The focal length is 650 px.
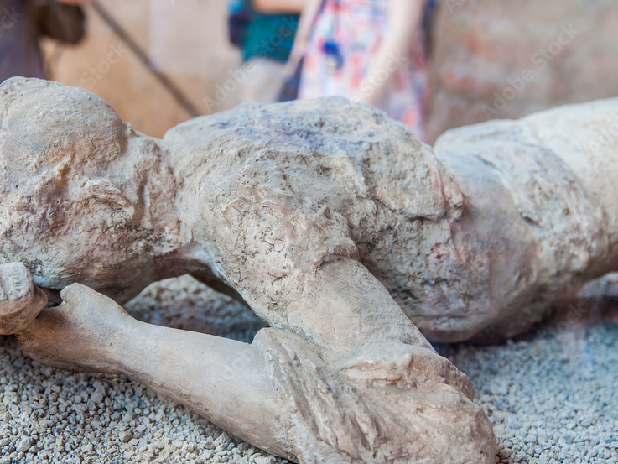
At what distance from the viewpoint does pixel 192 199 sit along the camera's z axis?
1.98 m

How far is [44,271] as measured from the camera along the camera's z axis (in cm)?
190

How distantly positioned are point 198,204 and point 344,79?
201 cm

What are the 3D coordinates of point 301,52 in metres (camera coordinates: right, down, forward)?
(-0.04, -1.03, 3.72)

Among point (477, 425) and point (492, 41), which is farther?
point (492, 41)

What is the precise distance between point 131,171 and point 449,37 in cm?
343

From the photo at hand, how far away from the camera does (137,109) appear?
4088mm

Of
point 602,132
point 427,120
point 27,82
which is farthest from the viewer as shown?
point 427,120

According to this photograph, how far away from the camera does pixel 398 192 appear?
2080mm

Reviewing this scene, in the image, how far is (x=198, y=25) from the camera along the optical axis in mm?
4285

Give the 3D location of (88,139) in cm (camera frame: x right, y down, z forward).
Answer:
(-65, -27, 192)

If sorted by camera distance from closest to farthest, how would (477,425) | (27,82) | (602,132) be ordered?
(477,425) → (27,82) → (602,132)

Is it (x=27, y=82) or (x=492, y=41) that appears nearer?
(x=27, y=82)

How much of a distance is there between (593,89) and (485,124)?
205 cm

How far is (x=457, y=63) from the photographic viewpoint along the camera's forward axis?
15.9 ft

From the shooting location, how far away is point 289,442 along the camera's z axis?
1655mm

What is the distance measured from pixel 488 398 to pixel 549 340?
0.59 metres

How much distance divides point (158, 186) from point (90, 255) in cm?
29

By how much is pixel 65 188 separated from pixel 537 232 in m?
1.65

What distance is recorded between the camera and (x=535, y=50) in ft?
15.2

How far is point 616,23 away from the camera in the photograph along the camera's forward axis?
14.1 feet

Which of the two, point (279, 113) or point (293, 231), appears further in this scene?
point (279, 113)

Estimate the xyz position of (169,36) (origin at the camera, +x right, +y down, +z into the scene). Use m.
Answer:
(-0.92, -1.29, 4.29)
